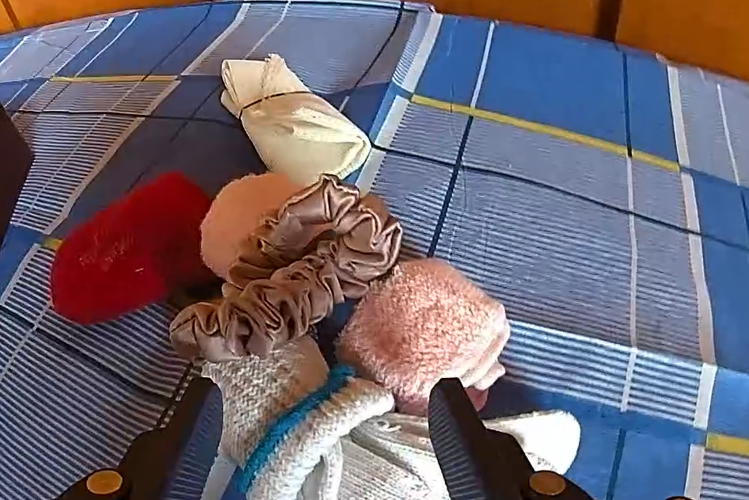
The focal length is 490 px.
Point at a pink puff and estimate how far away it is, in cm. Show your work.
Position in the image: (233, 210)
Endpoints: (202, 257), (275, 173)
Size in pixels = sqrt((275 - 202)^2 + (257 - 173)^2) = 111 px
Real size: about 4.5 cm
Distance = focal length * real size / size in pixels = 490 * 4.5 / 111 = 19.9 cm
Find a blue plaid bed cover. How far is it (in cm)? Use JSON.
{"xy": [692, 218], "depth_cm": 20.0}
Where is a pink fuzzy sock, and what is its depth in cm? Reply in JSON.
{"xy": [423, 330], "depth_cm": 14.5}
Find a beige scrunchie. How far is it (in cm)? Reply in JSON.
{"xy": [304, 265], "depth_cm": 14.2}
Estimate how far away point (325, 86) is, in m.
0.300
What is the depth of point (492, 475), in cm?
7.9
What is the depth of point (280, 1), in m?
0.369
